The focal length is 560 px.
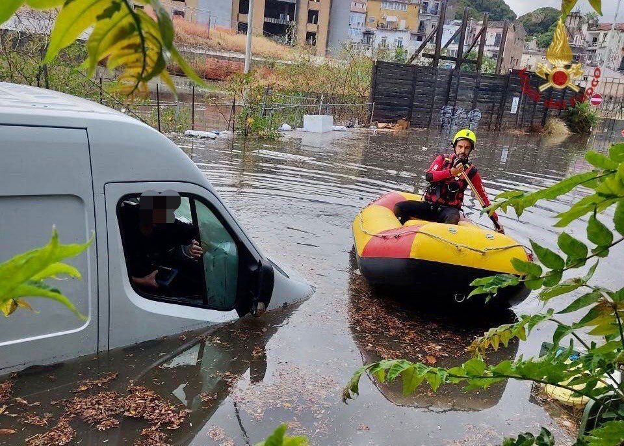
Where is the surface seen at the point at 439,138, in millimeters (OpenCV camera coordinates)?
(6162, -4113, 26969)

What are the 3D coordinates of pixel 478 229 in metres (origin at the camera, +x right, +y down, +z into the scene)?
(1.89, 0.07, 6.31)

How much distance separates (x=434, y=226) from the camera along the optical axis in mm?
6207

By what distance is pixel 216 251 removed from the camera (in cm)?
488

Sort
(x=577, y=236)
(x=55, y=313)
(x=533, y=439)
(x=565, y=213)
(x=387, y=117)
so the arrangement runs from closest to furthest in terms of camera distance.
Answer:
(x=565, y=213) < (x=533, y=439) < (x=55, y=313) < (x=577, y=236) < (x=387, y=117)

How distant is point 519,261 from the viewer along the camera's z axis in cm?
137

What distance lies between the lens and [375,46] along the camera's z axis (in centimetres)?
3788

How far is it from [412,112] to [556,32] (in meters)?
31.0

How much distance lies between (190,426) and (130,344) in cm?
80

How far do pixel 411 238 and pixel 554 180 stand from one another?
11.8 meters

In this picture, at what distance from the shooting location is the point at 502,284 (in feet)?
5.72

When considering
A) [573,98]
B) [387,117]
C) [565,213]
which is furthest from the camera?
[573,98]

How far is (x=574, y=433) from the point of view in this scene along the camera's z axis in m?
4.48

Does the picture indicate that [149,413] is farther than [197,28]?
No

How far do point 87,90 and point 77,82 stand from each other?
446mm

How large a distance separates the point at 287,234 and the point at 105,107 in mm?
4797

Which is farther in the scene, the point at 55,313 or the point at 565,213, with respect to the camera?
the point at 55,313

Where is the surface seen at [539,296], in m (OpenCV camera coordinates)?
(0.58, 0.19, 1.41)

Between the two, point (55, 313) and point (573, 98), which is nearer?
point (55, 313)

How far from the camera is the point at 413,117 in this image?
31.4 meters

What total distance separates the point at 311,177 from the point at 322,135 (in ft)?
31.3

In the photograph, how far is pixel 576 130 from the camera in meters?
36.8

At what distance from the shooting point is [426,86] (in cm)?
3147
